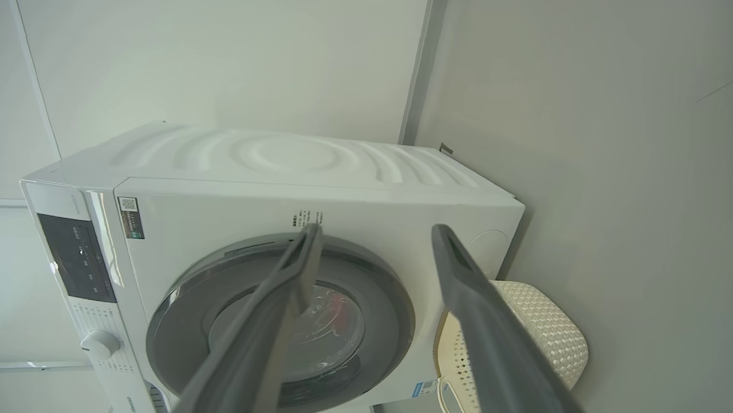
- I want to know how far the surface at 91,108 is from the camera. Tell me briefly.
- Roughly 71.5 cm from the viewpoint.
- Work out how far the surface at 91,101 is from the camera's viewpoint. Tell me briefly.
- Looks like 70.9 cm.
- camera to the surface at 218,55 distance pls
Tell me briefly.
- The depth is 73.5 cm.
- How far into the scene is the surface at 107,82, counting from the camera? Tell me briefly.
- Its depth is about 69.8 cm.
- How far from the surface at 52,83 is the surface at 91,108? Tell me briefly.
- Around 9.9 cm.
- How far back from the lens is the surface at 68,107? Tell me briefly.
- Its depth is about 70.1 cm.
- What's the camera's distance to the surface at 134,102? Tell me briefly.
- It's about 73.2 cm away.
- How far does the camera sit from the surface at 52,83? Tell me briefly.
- Roughly 66.8 cm.
